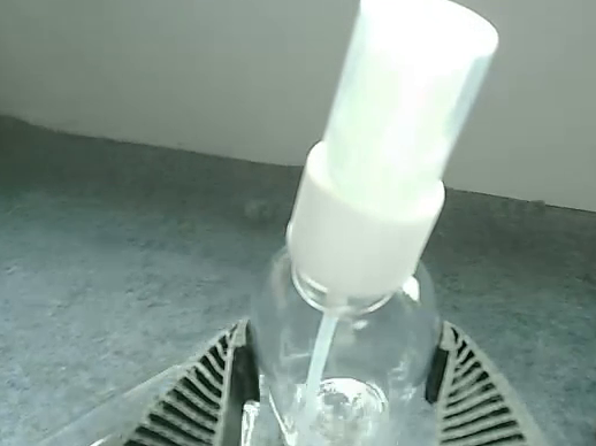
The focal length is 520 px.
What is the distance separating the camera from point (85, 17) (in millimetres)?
554

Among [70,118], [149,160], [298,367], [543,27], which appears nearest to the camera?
[298,367]

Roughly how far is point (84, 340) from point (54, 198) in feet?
0.717

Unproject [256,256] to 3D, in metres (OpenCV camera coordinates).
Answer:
(-0.035, 0.028, 0.435)

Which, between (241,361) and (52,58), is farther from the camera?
(52,58)

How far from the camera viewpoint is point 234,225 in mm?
474

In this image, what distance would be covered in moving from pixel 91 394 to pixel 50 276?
14.2 cm

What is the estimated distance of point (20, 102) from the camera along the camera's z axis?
0.682 m

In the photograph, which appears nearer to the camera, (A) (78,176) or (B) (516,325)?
(B) (516,325)

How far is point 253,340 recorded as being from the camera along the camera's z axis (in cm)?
11.6

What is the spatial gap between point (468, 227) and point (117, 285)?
293 mm

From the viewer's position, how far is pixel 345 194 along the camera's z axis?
79 millimetres

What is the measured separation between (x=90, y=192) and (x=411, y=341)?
1.650 feet

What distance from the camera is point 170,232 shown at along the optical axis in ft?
1.562

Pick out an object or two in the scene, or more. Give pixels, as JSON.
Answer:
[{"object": "clear bottle", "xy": [341, 362]}]

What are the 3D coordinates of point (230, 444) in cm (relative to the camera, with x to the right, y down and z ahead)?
(-1.2, 4.1, 9.5)

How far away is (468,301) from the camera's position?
366 mm

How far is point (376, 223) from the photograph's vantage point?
0.260 ft
